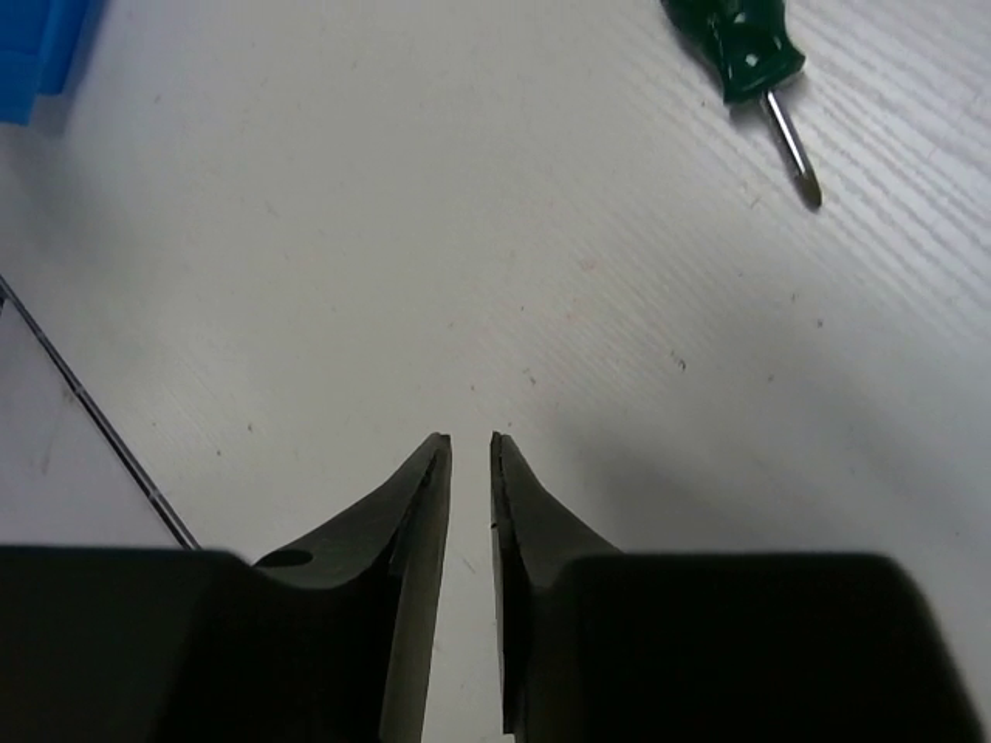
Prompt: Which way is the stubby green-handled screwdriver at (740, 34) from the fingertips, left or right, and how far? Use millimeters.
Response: The off-center distance of the stubby green-handled screwdriver at (740, 34) from the gripper centerline is 77 mm right.

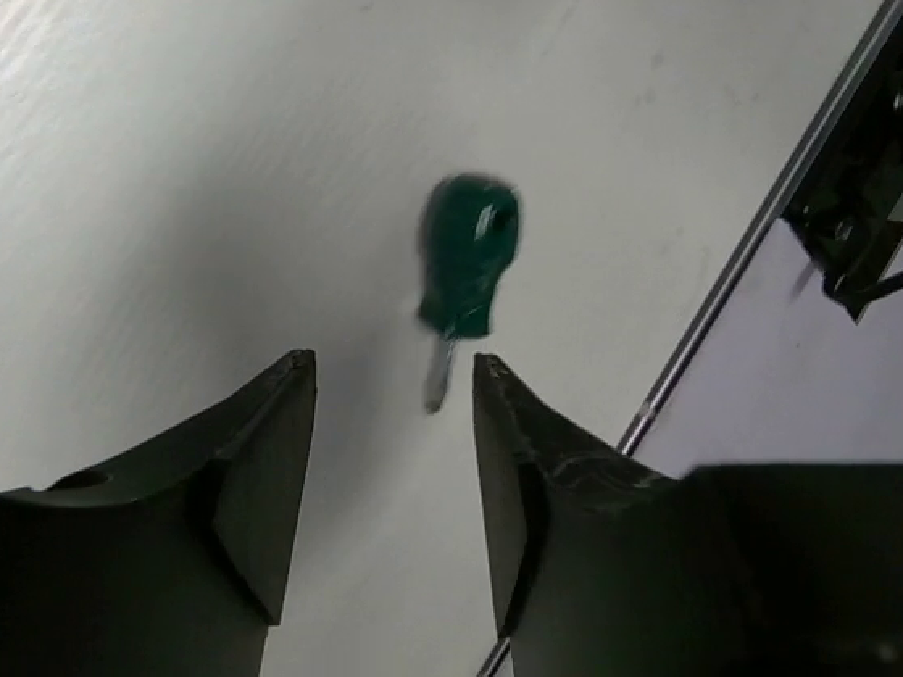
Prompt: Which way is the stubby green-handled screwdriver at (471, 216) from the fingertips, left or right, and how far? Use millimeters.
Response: The off-center distance of the stubby green-handled screwdriver at (471, 216) from the gripper centerline is 24 mm right.

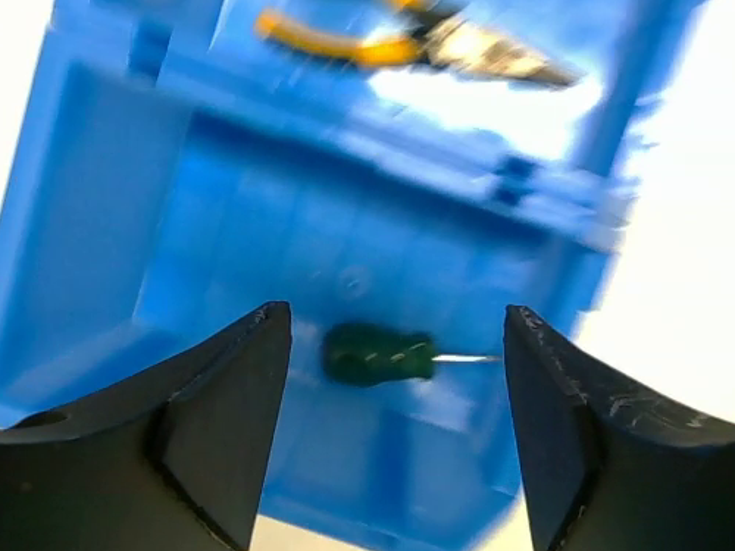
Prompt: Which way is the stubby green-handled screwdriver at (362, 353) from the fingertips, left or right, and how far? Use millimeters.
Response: The off-center distance of the stubby green-handled screwdriver at (362, 353) from the gripper centerline is 24 mm left.

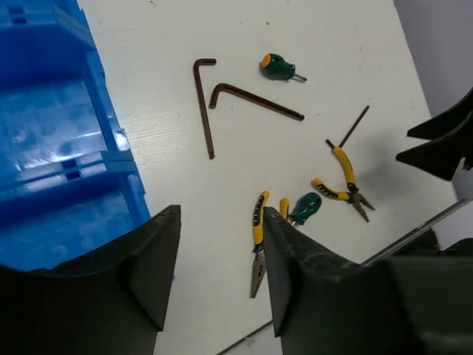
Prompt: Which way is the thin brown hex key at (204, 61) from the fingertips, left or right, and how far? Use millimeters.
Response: The off-center distance of the thin brown hex key at (204, 61) from the gripper centerline is 39 mm left.

